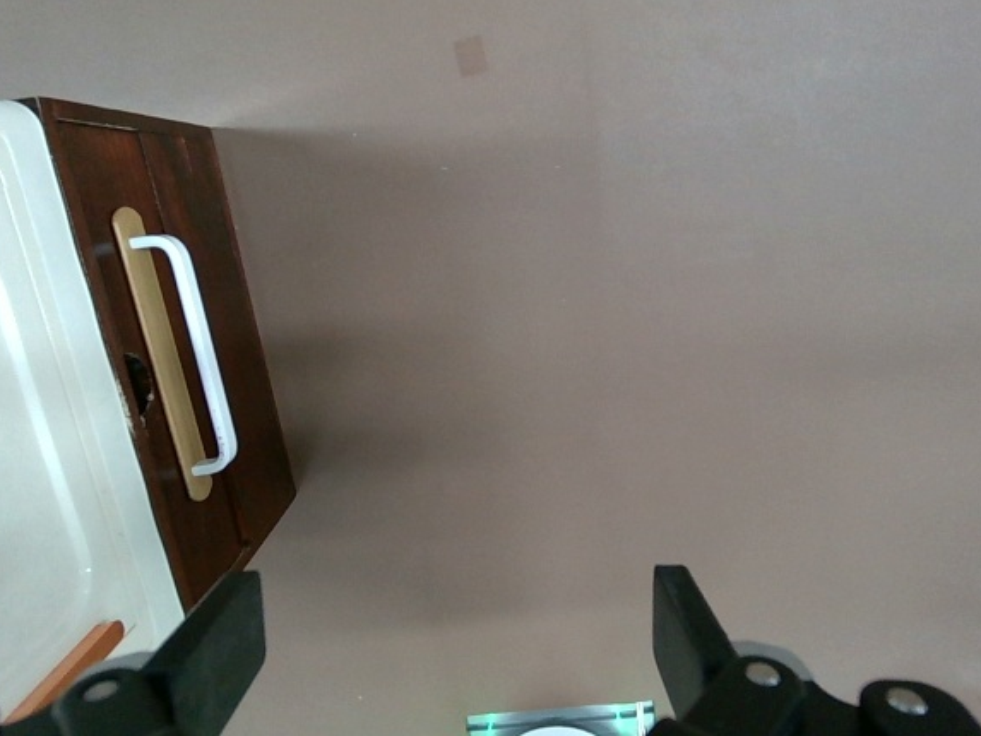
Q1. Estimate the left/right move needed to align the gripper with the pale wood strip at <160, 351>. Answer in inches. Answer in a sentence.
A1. Taken left-right from the claw, the pale wood strip at <160, 351> is located 8.6 inches left.

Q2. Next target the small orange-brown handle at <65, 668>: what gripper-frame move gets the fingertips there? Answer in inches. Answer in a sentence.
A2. The gripper-frame move from the fingertips to the small orange-brown handle at <65, 668> is 8.2 inches left, 5.6 inches down and 5.9 inches forward.

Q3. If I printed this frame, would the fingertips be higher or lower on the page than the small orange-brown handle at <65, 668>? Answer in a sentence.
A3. In the frame, the fingertips appear higher than the small orange-brown handle at <65, 668>.

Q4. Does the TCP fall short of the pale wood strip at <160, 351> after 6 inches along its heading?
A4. yes

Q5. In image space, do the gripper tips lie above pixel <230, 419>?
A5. No.

